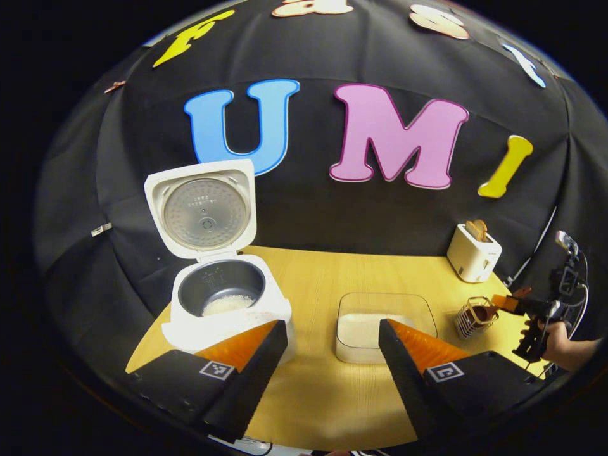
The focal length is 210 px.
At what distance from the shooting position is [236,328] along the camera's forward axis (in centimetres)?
24.9

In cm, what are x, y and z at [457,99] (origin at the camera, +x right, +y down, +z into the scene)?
(37.0, -38.9, 30.0)

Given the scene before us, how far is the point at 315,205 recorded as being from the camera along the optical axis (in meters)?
0.59

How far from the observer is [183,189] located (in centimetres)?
36.0

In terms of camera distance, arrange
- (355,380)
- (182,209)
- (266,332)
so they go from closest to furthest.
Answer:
(266,332) → (355,380) → (182,209)

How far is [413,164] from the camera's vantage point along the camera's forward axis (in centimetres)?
45.8

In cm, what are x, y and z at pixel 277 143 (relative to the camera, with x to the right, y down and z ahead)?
(-7.4, -24.7, 48.1)

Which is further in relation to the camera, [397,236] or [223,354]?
[397,236]

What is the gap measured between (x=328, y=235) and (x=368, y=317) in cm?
33.4

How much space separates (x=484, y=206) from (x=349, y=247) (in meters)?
0.52

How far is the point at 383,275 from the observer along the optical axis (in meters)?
0.62

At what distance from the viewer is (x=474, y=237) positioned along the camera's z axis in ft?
1.70

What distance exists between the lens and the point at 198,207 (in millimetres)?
400

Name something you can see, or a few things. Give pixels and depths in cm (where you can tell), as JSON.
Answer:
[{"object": "clear rice box", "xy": [358, 332]}, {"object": "white rice cooker", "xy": [223, 313]}, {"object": "holder", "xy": [474, 318], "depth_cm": 30.4}, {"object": "wooden table", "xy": [323, 272], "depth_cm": 65.1}]

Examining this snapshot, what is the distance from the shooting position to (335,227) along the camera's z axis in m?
0.64

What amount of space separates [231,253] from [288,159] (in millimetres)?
313

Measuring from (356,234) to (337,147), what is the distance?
1.071 ft

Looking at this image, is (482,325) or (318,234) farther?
(318,234)
